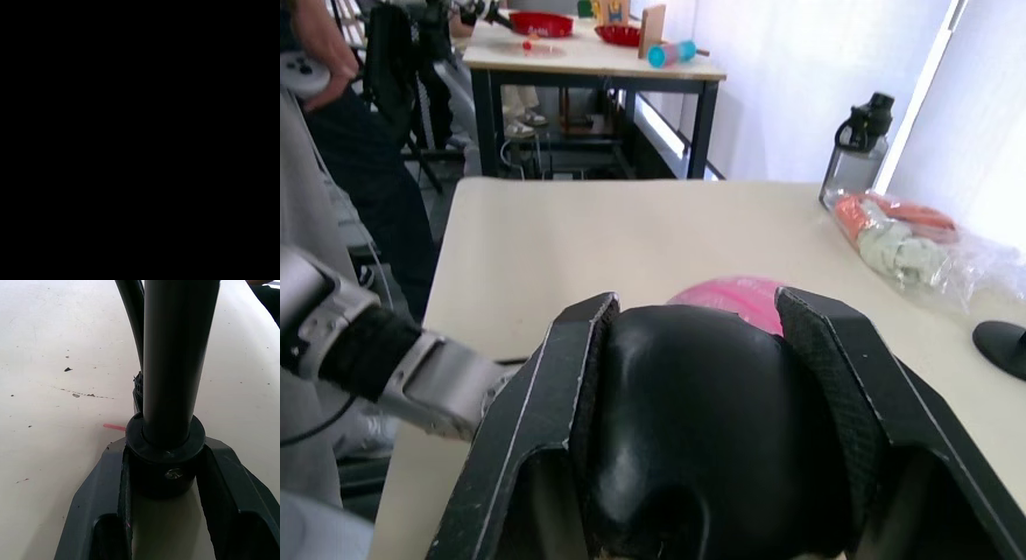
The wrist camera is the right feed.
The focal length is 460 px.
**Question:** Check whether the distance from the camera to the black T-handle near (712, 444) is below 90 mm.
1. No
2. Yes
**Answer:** 2

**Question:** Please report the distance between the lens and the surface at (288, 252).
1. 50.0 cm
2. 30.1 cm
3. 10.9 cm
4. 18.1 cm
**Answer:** 2

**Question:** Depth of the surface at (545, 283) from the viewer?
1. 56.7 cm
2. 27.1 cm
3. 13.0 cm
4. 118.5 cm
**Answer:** 1

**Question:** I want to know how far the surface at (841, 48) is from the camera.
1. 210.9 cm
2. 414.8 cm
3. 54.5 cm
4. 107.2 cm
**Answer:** 4

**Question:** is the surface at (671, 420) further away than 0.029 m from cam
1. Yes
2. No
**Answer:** 1

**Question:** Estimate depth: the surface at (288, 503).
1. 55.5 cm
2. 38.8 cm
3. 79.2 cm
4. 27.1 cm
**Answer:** 2

